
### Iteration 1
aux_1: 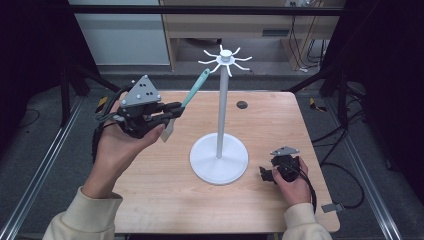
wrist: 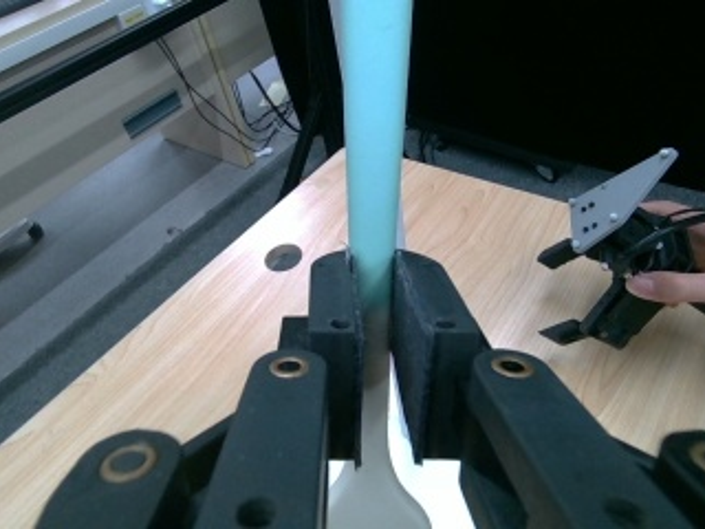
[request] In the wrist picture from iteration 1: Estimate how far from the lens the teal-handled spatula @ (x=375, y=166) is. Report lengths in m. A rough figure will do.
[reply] 0.09 m

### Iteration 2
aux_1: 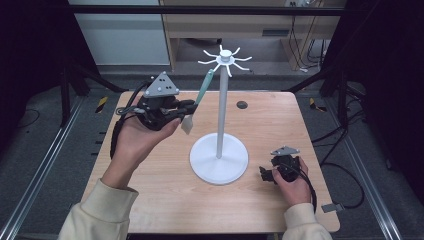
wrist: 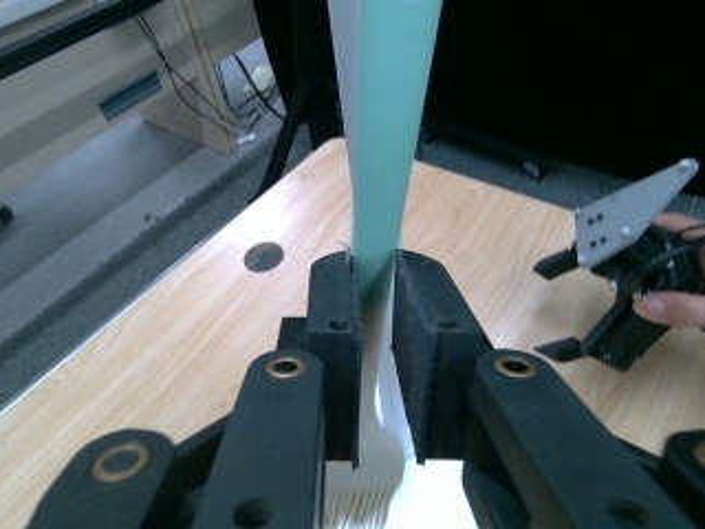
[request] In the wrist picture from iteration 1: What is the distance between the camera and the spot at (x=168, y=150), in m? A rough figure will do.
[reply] 1.96 m
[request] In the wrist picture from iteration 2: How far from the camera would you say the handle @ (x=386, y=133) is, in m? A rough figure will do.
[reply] 0.08 m
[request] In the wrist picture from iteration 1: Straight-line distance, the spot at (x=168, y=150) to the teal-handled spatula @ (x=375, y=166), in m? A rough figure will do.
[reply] 2.08 m
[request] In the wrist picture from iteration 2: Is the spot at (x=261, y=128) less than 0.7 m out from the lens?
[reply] no
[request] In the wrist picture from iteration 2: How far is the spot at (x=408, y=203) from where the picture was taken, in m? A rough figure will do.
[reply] 0.60 m
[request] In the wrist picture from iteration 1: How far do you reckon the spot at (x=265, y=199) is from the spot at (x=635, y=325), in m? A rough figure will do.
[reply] 1.41 m
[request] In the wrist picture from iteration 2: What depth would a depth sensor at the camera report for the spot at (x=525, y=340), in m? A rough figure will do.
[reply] 0.46 m
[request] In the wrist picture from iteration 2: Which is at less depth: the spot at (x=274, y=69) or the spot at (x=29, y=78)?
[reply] the spot at (x=29, y=78)
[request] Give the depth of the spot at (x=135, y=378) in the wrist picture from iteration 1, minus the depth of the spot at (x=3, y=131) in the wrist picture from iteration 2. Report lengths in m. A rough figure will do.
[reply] -0.62 m
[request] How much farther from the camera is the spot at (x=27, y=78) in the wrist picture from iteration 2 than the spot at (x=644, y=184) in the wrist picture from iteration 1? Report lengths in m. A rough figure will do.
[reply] 0.79 m
